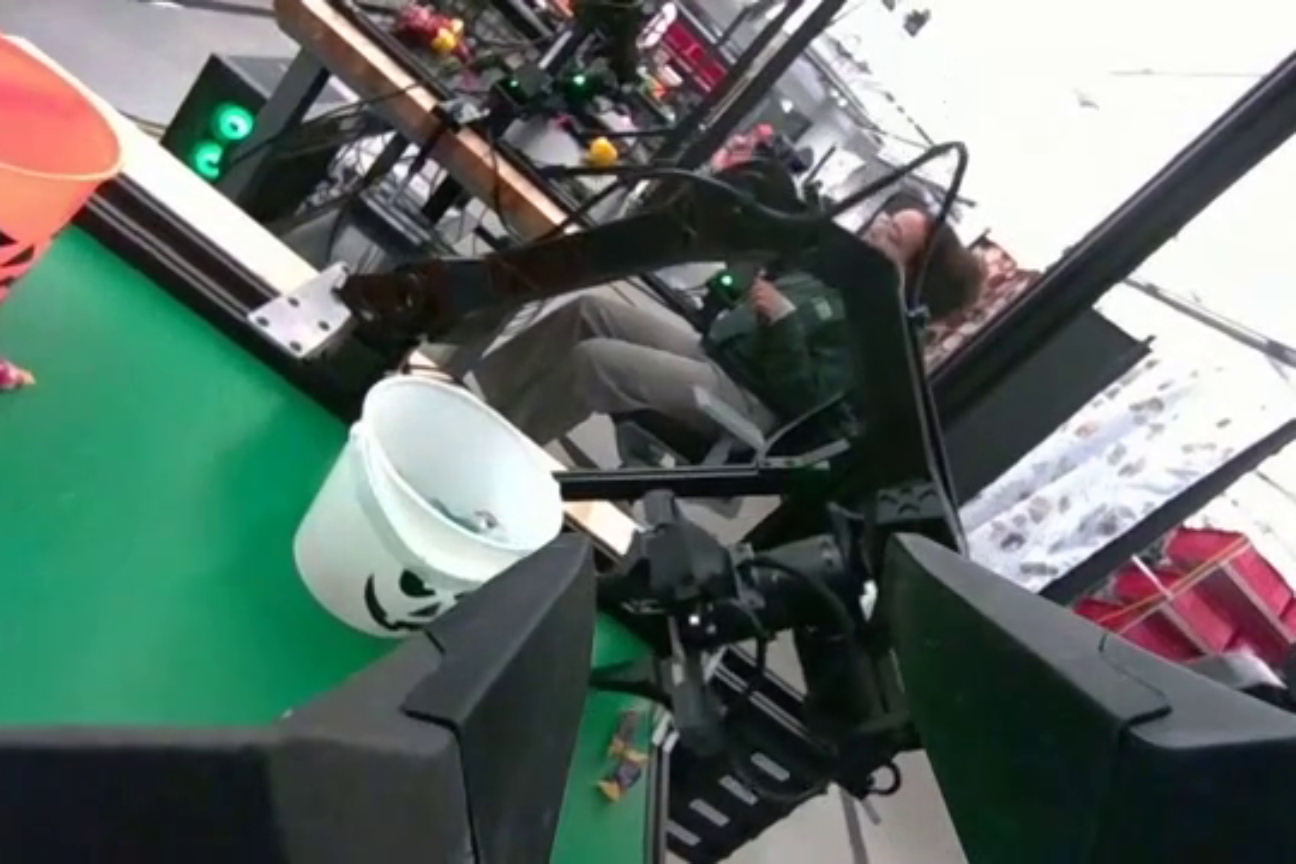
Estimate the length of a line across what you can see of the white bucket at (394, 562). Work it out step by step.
Actual span: about 16.6 cm
Opposite edges: (374, 634), (490, 411)
Span in the image = sqrt((490 - 374)^2 + (634 - 411)^2) = 251 px
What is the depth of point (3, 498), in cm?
38.5
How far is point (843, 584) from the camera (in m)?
0.508
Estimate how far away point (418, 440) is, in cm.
52.3
